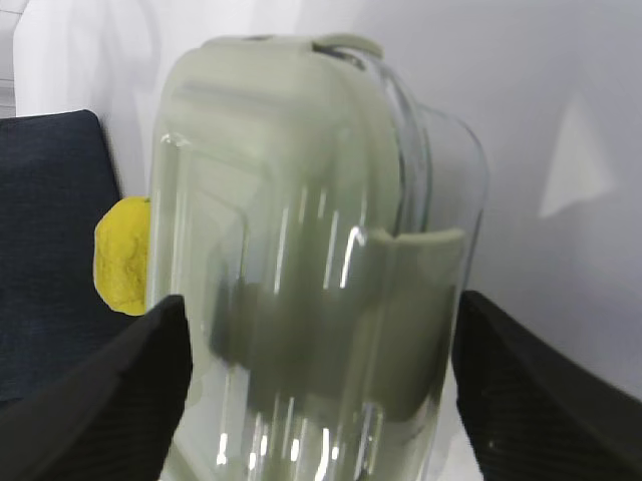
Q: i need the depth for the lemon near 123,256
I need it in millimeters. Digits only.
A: 264
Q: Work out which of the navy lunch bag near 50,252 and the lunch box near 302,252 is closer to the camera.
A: lunch box
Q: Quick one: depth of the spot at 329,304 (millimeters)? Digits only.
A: 99
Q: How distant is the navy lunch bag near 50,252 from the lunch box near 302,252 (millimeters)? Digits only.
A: 271
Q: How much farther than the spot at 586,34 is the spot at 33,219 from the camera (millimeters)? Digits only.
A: 205
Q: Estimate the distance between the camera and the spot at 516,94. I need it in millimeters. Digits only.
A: 124
